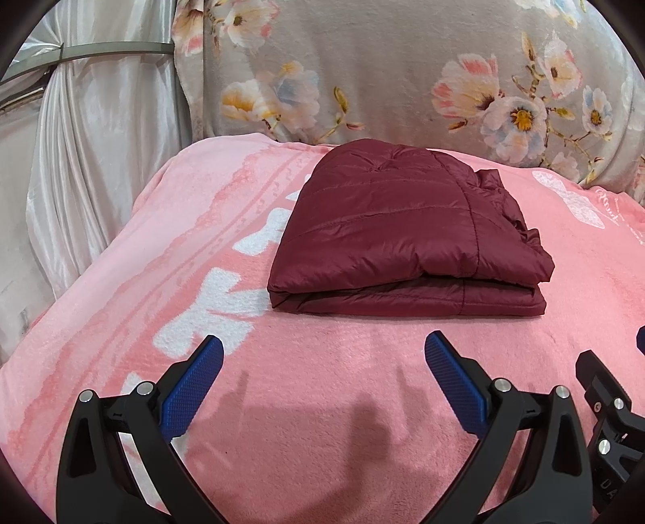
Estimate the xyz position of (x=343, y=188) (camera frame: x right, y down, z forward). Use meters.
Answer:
(0.022, -0.075, 0.243)

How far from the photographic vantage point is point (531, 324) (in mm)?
153

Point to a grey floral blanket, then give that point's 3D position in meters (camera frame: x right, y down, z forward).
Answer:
(403, 72), at (0.181, -0.422, 0.413)

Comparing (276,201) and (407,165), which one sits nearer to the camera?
(407,165)

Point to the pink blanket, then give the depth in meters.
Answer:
[322,403], 0.140 meters

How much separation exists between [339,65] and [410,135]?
24.3 centimetres

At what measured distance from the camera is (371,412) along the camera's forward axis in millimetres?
131

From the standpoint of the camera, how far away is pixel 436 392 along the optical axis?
5.25 inches

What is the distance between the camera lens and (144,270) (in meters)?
0.278

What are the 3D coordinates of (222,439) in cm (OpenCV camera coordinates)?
(-6.3, 11.2, 11.9)

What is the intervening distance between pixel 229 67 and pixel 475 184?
635mm

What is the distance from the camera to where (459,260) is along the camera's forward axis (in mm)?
157

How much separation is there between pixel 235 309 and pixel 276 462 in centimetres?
13.9

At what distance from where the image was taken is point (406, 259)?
16.5 centimetres

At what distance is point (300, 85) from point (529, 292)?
617 millimetres

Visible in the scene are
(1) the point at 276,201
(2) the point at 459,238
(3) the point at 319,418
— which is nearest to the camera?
(3) the point at 319,418

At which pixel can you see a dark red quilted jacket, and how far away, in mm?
(403, 233), 176 mm

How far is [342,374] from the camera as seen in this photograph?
0.155 m

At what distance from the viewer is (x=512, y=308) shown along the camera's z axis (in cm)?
15.7

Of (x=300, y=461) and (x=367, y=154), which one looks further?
(x=367, y=154)
